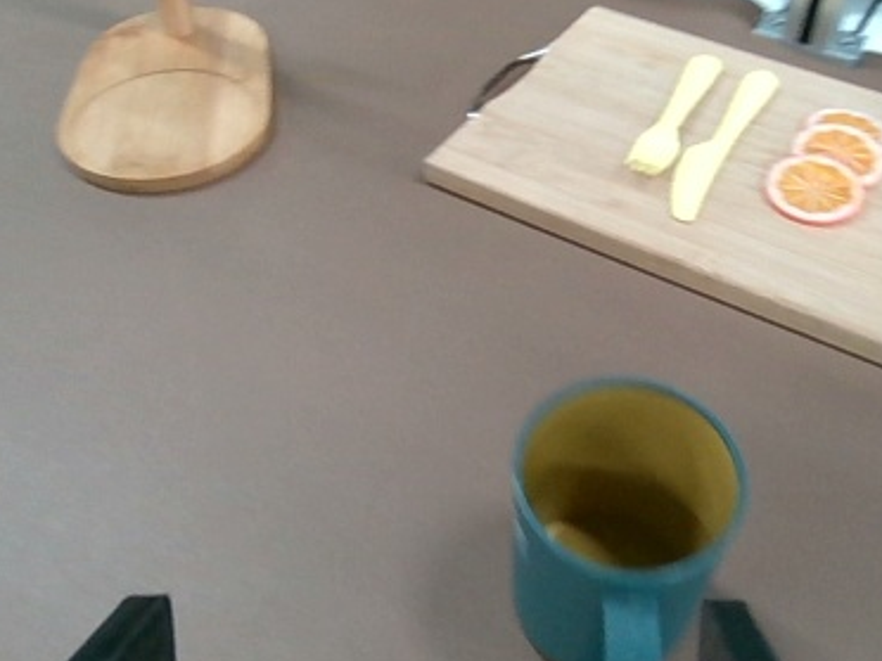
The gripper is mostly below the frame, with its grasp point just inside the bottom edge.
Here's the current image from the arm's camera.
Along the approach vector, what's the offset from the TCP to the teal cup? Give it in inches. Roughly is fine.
9
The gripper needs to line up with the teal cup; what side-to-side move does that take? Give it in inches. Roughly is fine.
3 right
